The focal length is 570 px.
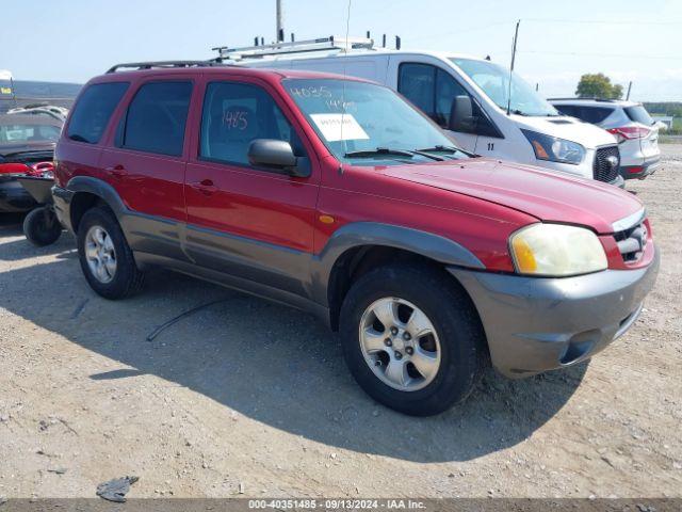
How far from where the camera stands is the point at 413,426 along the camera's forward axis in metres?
3.08

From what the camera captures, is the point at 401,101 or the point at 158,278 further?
the point at 158,278

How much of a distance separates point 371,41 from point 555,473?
260 inches

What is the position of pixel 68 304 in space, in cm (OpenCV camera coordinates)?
(-233, 42, 491)

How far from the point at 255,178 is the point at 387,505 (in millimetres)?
2070

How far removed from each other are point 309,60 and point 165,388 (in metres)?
5.64

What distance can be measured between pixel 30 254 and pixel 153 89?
3.33 metres

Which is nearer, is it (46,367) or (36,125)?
(46,367)

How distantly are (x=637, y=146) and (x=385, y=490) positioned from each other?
30.7 feet

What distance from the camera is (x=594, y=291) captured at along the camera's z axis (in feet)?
8.88

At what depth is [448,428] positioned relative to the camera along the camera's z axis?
307 cm

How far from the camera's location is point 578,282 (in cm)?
269

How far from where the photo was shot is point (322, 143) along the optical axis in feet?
11.2

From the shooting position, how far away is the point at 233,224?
3779 millimetres

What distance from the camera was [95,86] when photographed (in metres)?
5.01

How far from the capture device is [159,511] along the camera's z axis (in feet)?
8.15

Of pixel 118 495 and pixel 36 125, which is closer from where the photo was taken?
pixel 118 495

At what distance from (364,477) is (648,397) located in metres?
1.80

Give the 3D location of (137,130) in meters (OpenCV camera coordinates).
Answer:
(-1.60, -0.99, 4.52)

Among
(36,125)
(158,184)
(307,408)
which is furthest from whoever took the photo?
(36,125)

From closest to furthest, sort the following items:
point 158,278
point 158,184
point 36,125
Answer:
point 158,184
point 158,278
point 36,125

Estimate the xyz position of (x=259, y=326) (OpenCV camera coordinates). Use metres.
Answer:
(-0.62, 0.54, 4.38)

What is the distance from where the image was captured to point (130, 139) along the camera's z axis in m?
4.56
